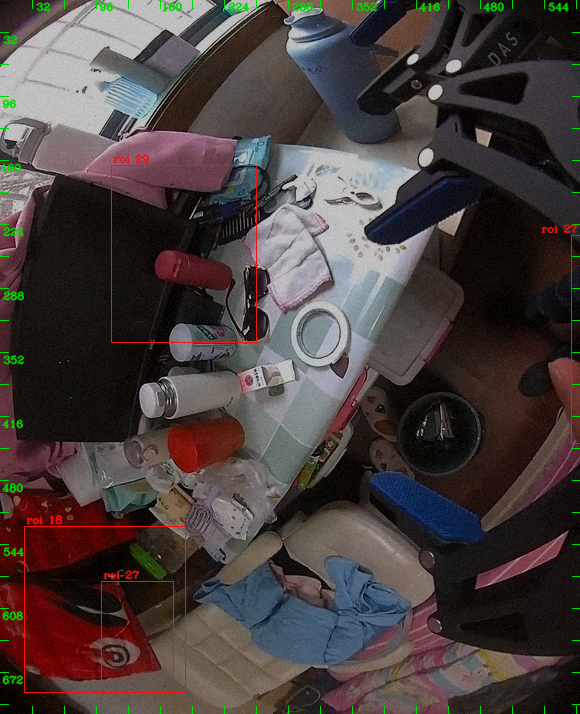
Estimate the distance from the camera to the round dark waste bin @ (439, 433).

859 millimeters

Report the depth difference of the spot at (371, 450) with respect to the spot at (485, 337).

206 millimeters

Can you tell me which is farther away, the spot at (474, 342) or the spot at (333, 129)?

The spot at (474, 342)

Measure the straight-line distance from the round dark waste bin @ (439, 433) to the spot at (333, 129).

1029 millimeters

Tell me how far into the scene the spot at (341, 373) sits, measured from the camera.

429 millimeters

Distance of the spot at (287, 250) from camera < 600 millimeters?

Yes

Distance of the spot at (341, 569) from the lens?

679 millimeters

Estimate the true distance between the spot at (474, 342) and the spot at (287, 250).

872 millimeters

